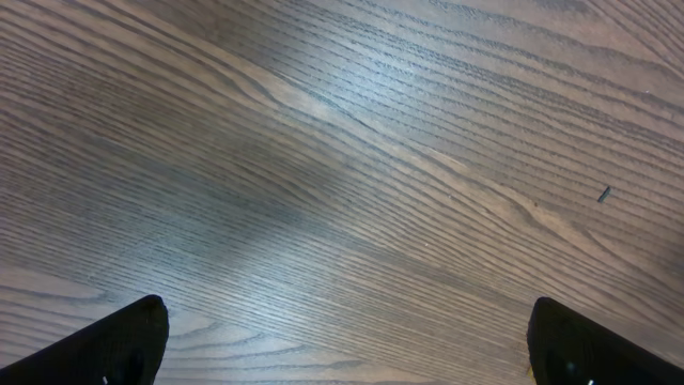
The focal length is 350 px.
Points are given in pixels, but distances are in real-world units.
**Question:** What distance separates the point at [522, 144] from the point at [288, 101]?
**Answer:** Approximately 157 mm.

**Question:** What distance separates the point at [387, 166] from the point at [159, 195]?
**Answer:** Approximately 137 mm.

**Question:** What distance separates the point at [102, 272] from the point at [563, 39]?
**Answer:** Approximately 320 mm.

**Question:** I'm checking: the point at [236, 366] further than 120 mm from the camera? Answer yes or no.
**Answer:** Yes.

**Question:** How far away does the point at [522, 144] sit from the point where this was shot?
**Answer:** Approximately 233 mm.

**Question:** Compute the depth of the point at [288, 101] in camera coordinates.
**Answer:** Approximately 198 mm.

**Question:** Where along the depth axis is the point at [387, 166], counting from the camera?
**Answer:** Approximately 220 mm.

